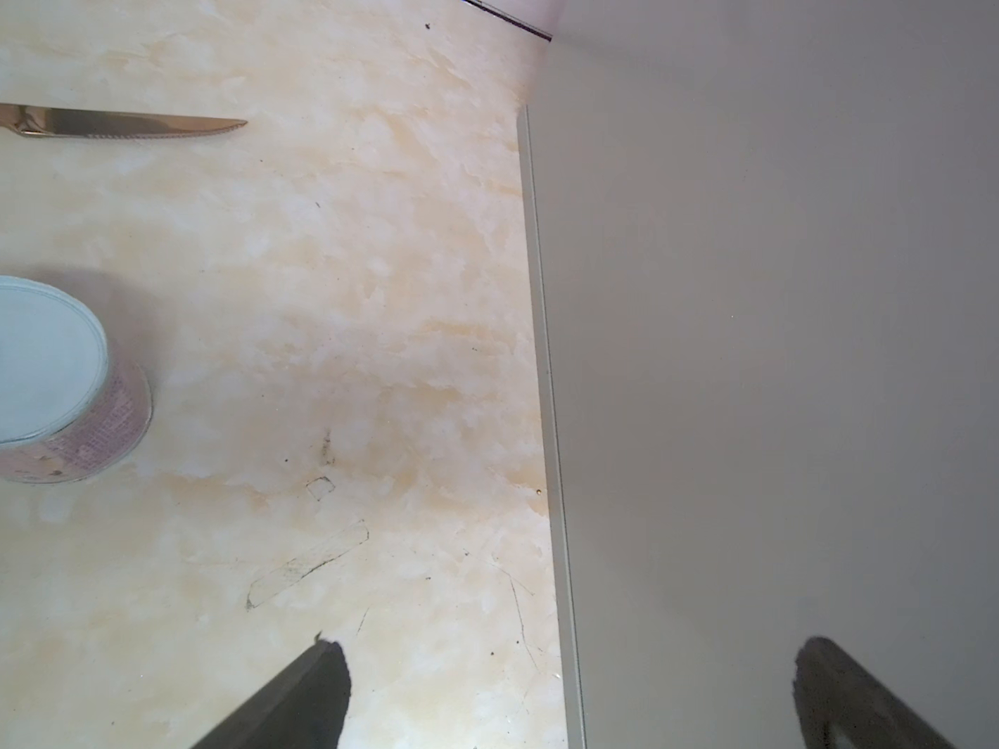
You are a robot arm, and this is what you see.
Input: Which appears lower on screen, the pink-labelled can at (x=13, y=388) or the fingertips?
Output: The fingertips.
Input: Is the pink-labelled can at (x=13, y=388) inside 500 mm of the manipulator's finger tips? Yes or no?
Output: Yes.
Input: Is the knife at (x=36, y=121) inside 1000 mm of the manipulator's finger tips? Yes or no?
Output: Yes.
